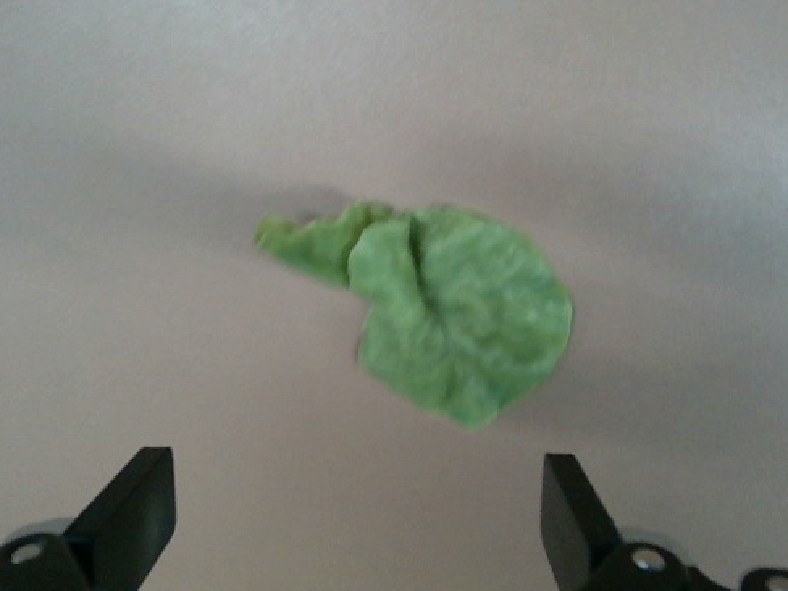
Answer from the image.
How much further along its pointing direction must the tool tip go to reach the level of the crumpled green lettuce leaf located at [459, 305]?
About 131 millimetres
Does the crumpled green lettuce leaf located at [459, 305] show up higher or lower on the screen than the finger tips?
Higher
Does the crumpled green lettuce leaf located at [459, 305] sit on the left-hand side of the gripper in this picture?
No
